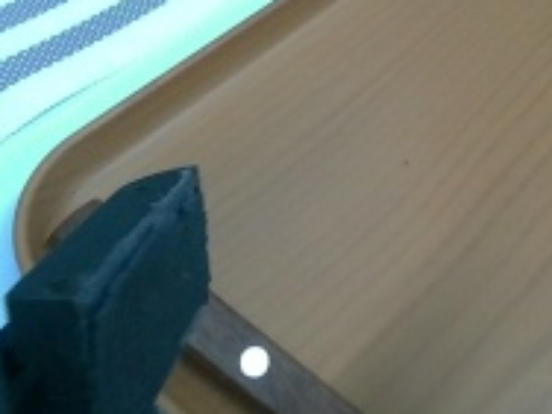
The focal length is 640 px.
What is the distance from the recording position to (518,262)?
17.2 centimetres

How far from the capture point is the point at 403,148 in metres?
0.193

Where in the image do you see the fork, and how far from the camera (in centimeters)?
(298,397), 14.2 centimeters

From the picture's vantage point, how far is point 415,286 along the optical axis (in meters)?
0.168

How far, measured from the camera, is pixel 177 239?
90mm

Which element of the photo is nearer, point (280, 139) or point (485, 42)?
point (280, 139)

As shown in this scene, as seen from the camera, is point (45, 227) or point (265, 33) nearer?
point (45, 227)

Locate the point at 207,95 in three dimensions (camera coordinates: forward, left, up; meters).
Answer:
(0.201, 0.021, 0.035)

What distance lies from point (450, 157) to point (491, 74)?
4.2 cm

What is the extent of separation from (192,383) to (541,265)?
9.8 cm

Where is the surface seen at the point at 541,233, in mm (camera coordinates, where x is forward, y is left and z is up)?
(178, -78, -8)

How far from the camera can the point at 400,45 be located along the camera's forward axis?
0.714 feet

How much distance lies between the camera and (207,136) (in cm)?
19.3

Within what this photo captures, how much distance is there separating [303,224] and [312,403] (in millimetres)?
53

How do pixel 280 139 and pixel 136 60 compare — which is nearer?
pixel 280 139

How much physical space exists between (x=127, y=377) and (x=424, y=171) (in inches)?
5.15

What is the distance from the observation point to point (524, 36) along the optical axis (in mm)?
223

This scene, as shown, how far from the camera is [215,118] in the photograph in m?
0.197
